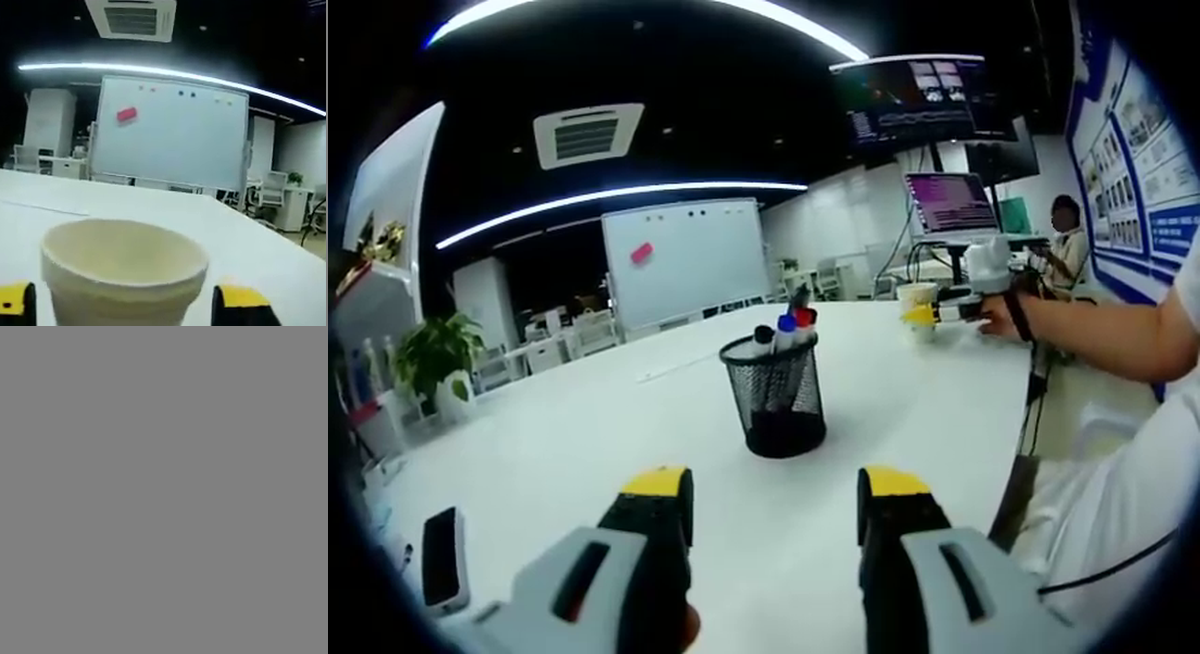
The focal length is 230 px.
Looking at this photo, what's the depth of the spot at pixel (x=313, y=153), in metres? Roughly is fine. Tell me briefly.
It's about 4.5 meters away.
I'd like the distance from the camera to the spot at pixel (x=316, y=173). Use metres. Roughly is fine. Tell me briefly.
Roughly 4.3 meters.
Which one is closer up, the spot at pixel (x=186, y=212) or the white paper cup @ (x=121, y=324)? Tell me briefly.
The white paper cup @ (x=121, y=324) is nearer.
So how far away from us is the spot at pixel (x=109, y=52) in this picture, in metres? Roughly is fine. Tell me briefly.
Looks like 3.5 meters.
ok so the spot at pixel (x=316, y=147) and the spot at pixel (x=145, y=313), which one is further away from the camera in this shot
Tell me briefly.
The spot at pixel (x=316, y=147).
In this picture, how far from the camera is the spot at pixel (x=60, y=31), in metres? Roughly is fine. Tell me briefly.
Somewhere near 2.7 meters.
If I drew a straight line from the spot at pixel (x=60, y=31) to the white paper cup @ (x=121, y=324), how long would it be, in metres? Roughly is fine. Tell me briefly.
Roughly 3.6 meters.
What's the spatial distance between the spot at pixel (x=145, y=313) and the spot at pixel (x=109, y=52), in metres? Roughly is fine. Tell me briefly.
approx 4.0 meters
